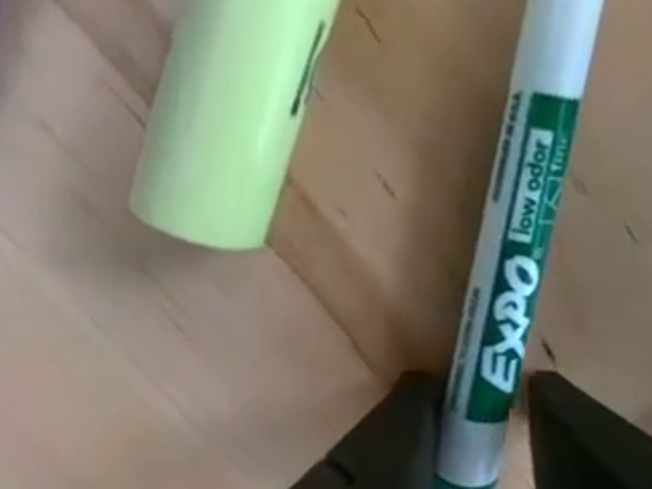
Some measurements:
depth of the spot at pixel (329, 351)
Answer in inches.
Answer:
The camera is 4.1 in from the spot at pixel (329, 351).
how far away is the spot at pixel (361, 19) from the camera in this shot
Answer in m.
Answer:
Roughly 0.091 m.
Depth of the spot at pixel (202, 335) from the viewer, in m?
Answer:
It's about 0.106 m away.
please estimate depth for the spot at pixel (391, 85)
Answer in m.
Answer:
The camera is 0.093 m from the spot at pixel (391, 85).
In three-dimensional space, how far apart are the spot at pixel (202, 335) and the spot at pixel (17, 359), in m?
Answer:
roughly 0.030 m
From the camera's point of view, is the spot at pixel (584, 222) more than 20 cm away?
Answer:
no
